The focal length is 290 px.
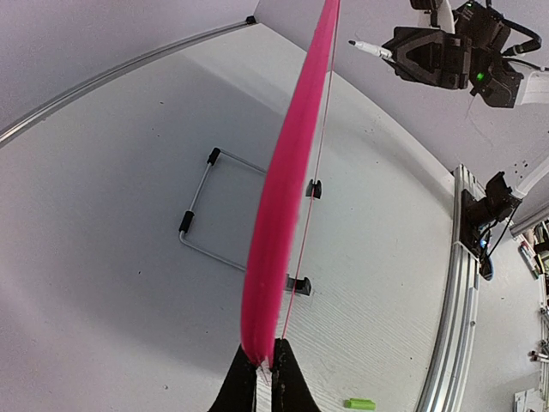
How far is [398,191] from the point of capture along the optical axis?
21.81 inches

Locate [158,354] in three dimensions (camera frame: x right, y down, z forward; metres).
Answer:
(-0.114, 0.160, 0.262)

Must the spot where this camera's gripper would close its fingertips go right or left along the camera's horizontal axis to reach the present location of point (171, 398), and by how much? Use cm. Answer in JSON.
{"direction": "left", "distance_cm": 9.9}

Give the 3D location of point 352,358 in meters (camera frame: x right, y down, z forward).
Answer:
(0.113, 0.208, 0.337)

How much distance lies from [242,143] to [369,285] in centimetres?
29.4

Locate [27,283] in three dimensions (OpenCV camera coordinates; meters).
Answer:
(-0.263, 0.091, 0.235)

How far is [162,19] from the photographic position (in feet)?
1.56

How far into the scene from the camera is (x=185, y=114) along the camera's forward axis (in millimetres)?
445

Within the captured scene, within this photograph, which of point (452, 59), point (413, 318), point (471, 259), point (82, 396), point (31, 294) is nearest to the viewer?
point (82, 396)

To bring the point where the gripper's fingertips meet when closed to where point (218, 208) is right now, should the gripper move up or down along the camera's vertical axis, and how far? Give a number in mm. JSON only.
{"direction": "up", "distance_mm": 42}

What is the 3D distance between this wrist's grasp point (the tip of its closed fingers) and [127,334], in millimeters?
238

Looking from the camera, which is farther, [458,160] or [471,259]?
[458,160]

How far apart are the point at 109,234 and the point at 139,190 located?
72 mm

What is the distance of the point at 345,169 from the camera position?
51.9cm

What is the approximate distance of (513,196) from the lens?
0.48 meters

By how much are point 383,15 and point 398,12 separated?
3.9cm

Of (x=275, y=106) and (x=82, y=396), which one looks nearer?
(x=82, y=396)

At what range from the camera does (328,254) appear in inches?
16.07

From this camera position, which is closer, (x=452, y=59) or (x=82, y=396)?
(x=82, y=396)

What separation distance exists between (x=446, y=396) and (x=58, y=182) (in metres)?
0.66

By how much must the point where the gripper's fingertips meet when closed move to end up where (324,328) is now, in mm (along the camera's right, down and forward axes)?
(73, 112, 253)

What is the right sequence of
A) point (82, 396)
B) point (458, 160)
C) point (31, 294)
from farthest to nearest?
point (458, 160)
point (31, 294)
point (82, 396)

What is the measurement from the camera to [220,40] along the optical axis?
606 millimetres

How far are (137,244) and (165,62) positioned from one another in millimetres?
371

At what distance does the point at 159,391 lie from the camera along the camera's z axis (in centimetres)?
24.1

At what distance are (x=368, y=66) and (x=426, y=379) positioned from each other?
28.24 inches

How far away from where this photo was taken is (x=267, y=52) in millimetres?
646
